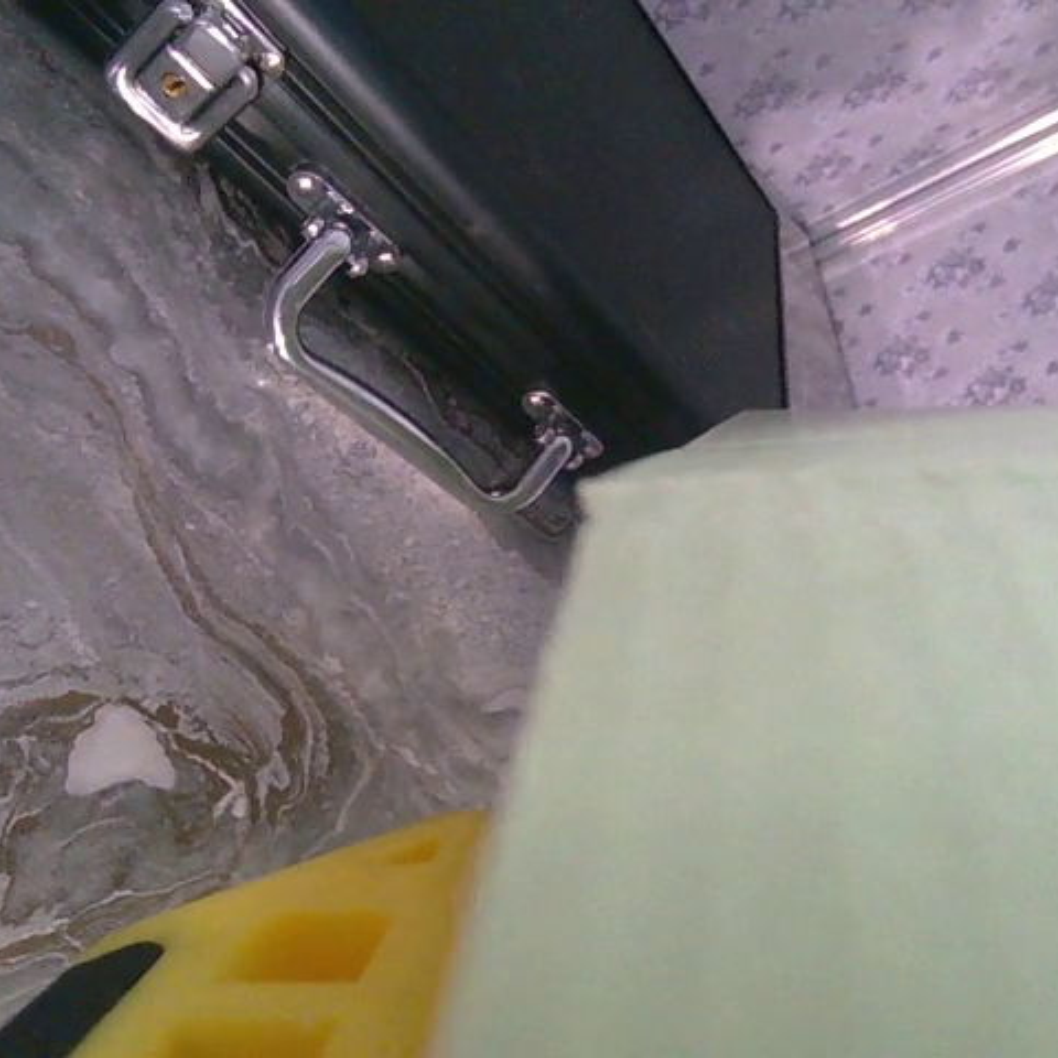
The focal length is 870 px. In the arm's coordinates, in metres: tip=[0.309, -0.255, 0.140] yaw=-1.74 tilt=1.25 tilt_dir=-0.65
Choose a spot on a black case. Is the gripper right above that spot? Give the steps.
Black case: pixel (571, 210)
Spot straight below the gripper: (54, 934)
Error right in the picture: about 0.057 m
Error up in the picture: about 0.202 m
Picture right, in the arm's axes = (cos(yaw), sin(yaw)) = (cos(-1.74), sin(-1.74)) = (-0.168, -0.986)
Picture up, in the arm's axes = (-sin(yaw), cos(yaw)) = (0.986, -0.168)
Move = error right * picture right + error up * picture up = 0.057 * (-0.168, -0.986) + 0.202 * (0.986, -0.168) = (0.190, -0.090) m
Target = tip + move = (0.309, -0.255) + (0.190, -0.090) = (0.499, -0.345) m
Distance to move = sqrt(0.190^2 + (-0.090)^2) = 0.210 m
Lined up (within 0.02 m)? 0.210 >= 0.02, so no
